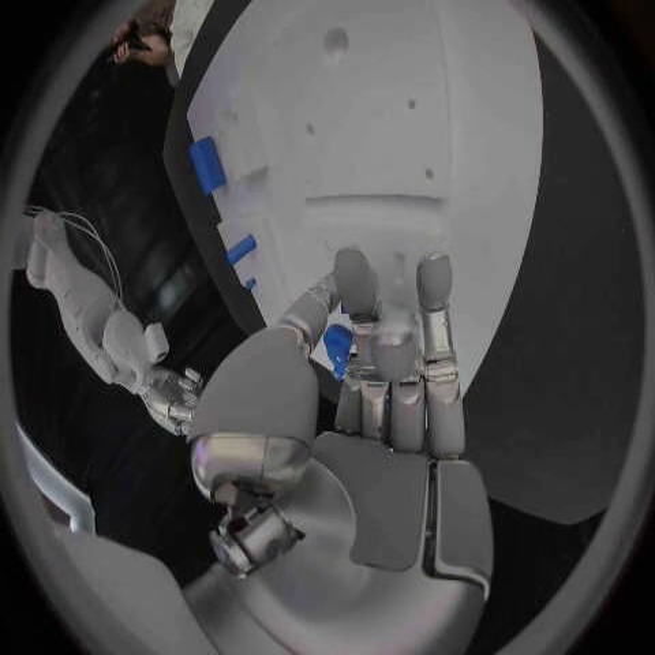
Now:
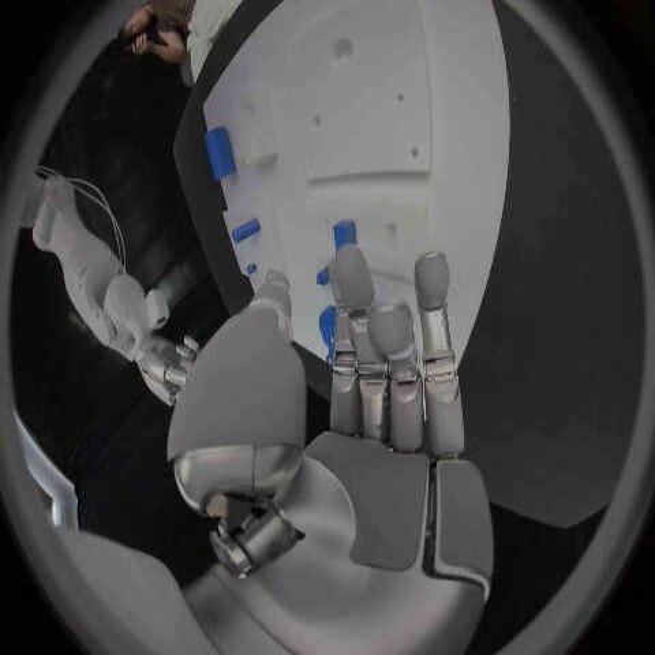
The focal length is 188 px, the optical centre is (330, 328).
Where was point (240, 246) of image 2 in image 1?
[238, 263]
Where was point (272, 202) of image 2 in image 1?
[267, 219]
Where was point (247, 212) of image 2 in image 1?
[242, 227]
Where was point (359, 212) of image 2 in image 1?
[365, 237]
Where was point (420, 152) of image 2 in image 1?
[436, 173]
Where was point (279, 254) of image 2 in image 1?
[278, 272]
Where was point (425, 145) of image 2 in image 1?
[442, 165]
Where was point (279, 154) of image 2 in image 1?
[270, 167]
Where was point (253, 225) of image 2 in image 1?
[249, 242]
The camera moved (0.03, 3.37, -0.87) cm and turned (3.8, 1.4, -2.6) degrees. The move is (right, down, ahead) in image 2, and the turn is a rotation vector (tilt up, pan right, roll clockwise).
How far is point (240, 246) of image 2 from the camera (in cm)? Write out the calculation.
Same point in image 1: (238, 263)
Lens distortion: too large to triangulate
Depth by eye ≈ 27.1 cm
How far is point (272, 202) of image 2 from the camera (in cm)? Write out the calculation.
Same point in image 1: (267, 219)
Lens distortion: too large to triangulate
Depth by eye ≈ 19.9 cm
